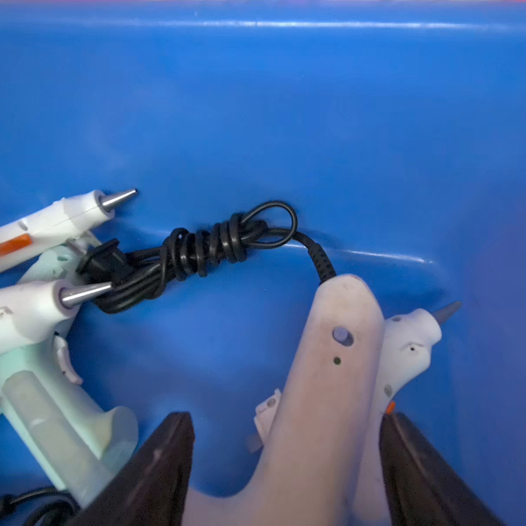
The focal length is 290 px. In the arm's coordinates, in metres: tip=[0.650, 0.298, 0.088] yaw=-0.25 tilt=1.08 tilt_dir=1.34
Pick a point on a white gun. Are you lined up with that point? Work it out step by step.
White gun: at (322, 386)
Spot straight below the gripper: (295, 436)
Error right in the picture ≈ 0.010 m
Error up in the picture ≈ 0.016 m
Picture right, in the arm's axes = (cos(yaw), sin(yaw)) = (cos(-0.25), sin(-0.25)) = (0.969, -0.247)
Picture up, in the arm's axes = (-sin(yaw), cos(yaw)) = (0.247, 0.969)
Move = error right × picture right + error up × picture up = 0.010 × (0.969, -0.247) + 0.016 × (0.247, 0.969) = (0.014, 0.013) m
New position = tip + move = (0.650, 0.298) + (0.014, 0.013) = (0.664, 0.311) m
Distance to move = √(0.014² + 0.013²) = 0.019 m
Lined up (within 0.02 m)? 0.019 < 0.02, so yes
